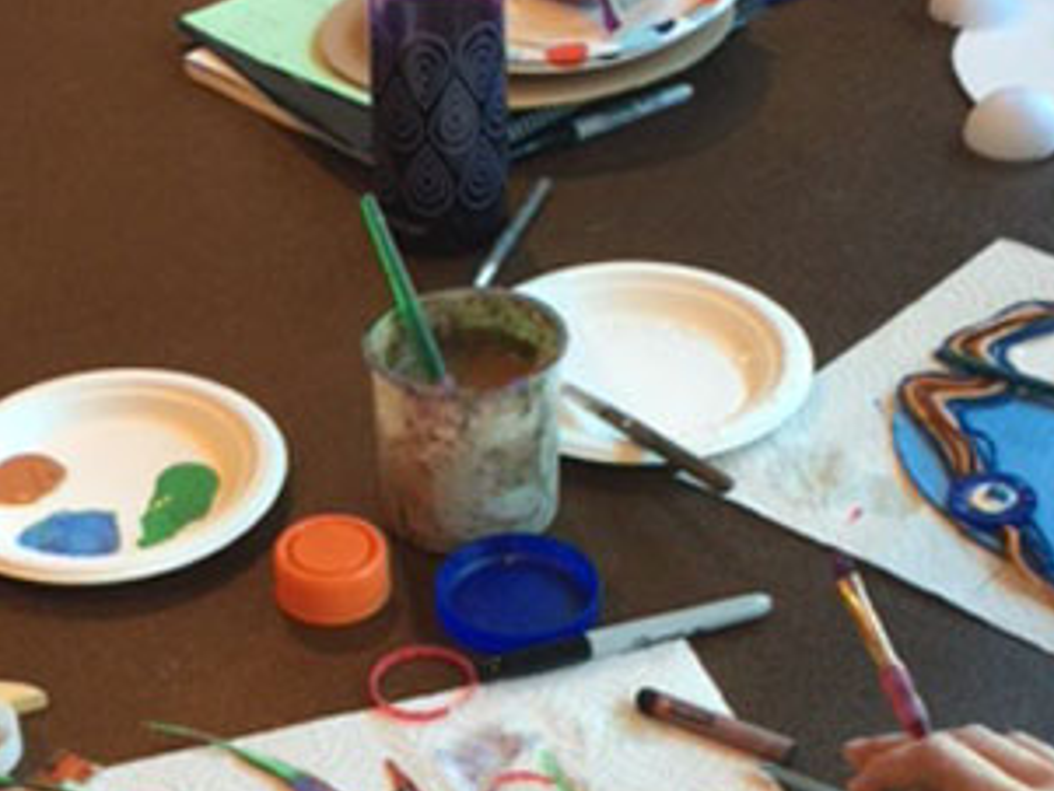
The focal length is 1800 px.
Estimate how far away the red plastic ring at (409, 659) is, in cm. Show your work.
Opposite edges: (366, 684), (479, 684)
True span across the view ≈ 5.6 cm
Span in the image = 479 - 366 = 113 px
Depth = focal length * true span / span in the image = 1800 * 5.6 / 113 = 89.2 cm
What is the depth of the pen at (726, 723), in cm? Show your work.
Opposite edges: (635, 697), (796, 756)
True span across the view ≈ 8.1 cm
Span in the image = sqrt((796 - 635)^2 + (756 - 697)^2) = 171 px
Depth = focal length * true span / span in the image = 1800 * 8.1 / 171 = 85.3 cm
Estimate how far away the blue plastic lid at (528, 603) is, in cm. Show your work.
Opposite edges: (432, 594), (601, 594)
True span across the view ≈ 8.7 cm
Span in the image = 601 - 432 = 169 px
Depth = focal length * true span / span in the image = 1800 * 8.7 / 169 = 92.7 cm
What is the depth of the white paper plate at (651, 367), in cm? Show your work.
Opposite edges: (515, 288), (813, 384)
True span across the view ≈ 18.6 cm
Span in the image = sqrt((813 - 515)^2 + (384 - 288)^2) = 313 px
Depth = focal length * true span / span in the image = 1800 * 18.6 / 313 = 107.0 cm
